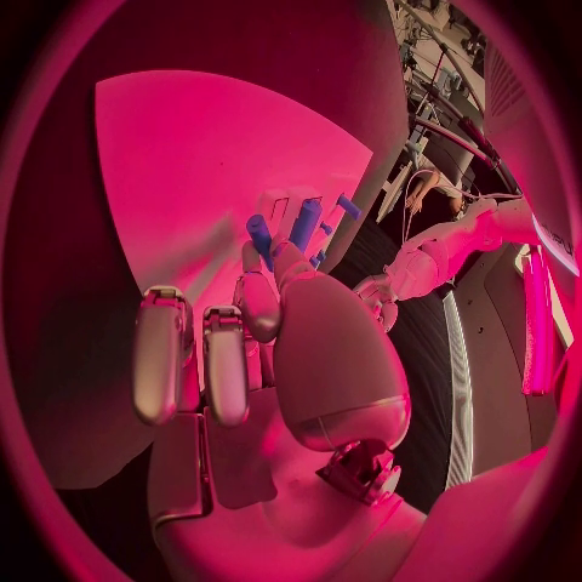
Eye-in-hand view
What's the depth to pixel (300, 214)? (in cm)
Somewhere near 15.9 cm.
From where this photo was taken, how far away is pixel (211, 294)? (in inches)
About 6.2 in.
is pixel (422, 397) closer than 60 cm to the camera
No.
